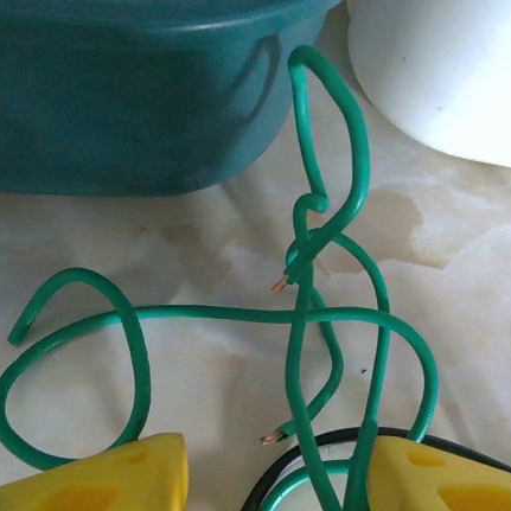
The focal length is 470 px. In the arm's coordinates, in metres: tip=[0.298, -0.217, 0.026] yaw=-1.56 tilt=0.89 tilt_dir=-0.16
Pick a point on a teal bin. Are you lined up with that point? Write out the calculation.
Teal bin: pixel (81, 108)
Spot straight below the gripper: (265, 463)
Offset right in the picture ~ -0.042 m
Offset up in the picture ~ 0.057 m
Picture right, in the arm's axes = (cos(yaw), sin(yaw)) = (cos(-1.56), sin(-1.56)) = (0.011, -1.000)
Picture up, in the arm's axes = (-sin(yaw), cos(yaw)) = (1.000, 0.011)
Move = offset right * picture right + offset up * picture up = -0.042 * (0.011, -1.000) + 0.057 * (1.000, 0.011) = (0.057, 0.043) m
New position = tip + move = (0.298, -0.217) + (0.057, 0.043) = (0.355, -0.174) m
Length of the move = sqrt(0.057**2 + 0.043**2) = 0.071 m
Lined up (within 0.02 m)? 0.071 >= 0.02, so no
